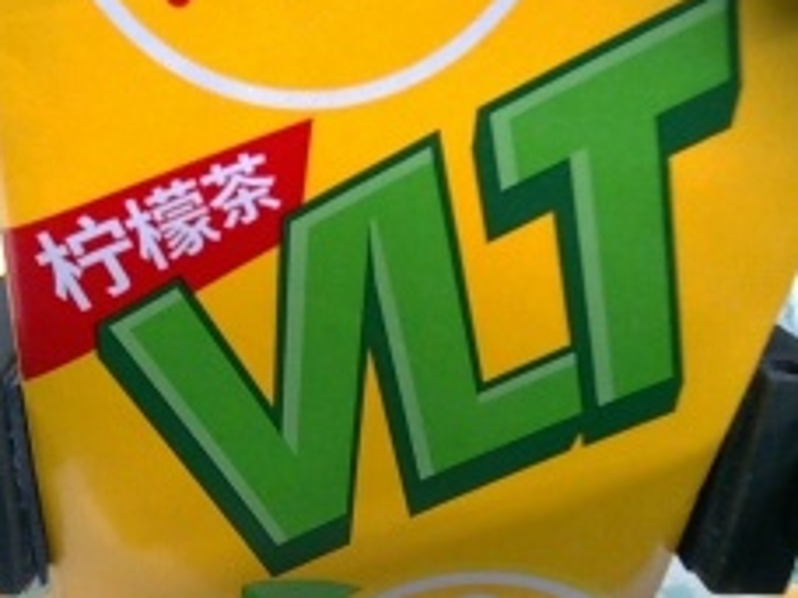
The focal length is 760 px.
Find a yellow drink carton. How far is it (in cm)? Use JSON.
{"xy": [428, 117], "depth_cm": 5.6}
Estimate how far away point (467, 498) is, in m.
0.073
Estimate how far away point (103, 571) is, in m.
0.079
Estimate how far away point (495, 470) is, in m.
0.072
